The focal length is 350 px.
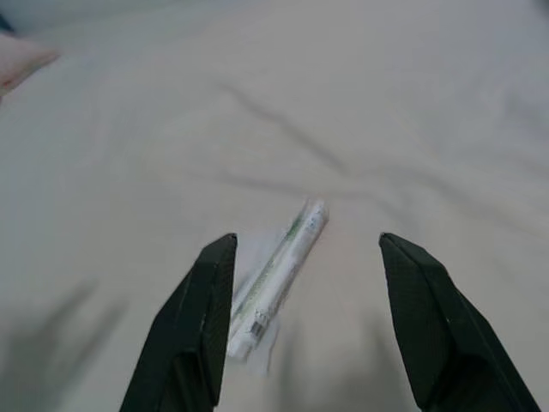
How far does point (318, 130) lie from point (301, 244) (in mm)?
148

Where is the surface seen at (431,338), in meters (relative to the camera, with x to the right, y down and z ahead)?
(0.034, 0.029, 0.075)

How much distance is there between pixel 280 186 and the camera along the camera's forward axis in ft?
1.071

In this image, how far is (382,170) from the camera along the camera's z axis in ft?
1.003

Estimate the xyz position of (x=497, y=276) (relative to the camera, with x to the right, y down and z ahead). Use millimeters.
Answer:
(139, 47, 218)

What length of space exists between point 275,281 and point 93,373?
145mm

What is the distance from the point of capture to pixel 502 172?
0.270 m

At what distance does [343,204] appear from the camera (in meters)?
0.291

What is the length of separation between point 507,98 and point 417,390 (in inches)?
13.40

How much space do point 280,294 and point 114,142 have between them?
0.335 meters

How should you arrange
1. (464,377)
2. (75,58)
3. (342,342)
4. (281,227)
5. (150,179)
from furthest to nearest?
(75,58) > (150,179) > (281,227) > (342,342) > (464,377)

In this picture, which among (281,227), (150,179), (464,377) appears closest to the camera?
(464,377)

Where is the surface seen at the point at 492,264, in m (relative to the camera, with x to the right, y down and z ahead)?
(0.140, 0.040, 0.224)

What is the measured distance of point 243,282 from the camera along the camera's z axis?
0.262 meters

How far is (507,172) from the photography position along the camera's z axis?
0.269m

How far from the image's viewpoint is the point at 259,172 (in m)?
0.348

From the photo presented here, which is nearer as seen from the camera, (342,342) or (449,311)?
(449,311)

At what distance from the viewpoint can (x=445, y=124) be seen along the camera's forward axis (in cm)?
32.5

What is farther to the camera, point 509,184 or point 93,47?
point 93,47

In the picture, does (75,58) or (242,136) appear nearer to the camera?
(242,136)

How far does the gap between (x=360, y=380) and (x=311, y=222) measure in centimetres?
12.0

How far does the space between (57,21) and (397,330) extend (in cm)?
118.7

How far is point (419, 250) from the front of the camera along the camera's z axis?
0.092 metres
